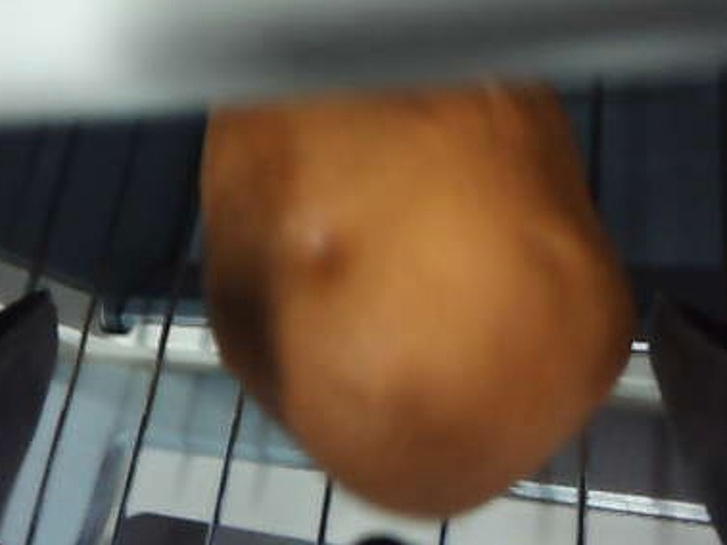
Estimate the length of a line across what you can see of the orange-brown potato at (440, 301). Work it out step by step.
True span ≈ 5.7 cm
Edges: (213, 322), (626, 284)
Span in the image = sqrt((626 - 213)^2 + (322 - 284)^2) = 415 px
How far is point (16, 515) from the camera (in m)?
0.24
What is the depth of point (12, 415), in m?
0.11
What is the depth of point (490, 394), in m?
0.10
